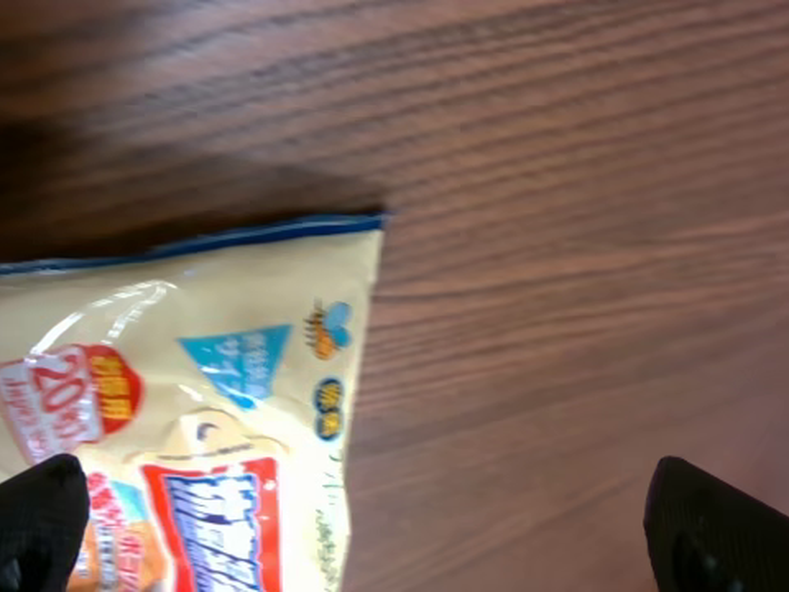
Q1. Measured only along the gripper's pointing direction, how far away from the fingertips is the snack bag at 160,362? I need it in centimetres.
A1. 5.1

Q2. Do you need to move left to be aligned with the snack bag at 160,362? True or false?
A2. True

